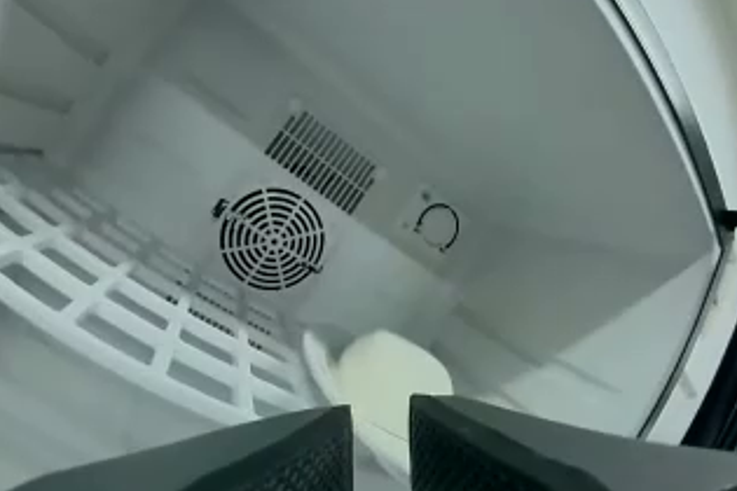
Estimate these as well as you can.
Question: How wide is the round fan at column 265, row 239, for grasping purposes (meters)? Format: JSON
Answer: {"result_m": 0.082}

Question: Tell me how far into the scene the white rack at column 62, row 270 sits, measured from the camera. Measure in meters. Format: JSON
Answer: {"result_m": 0.107}

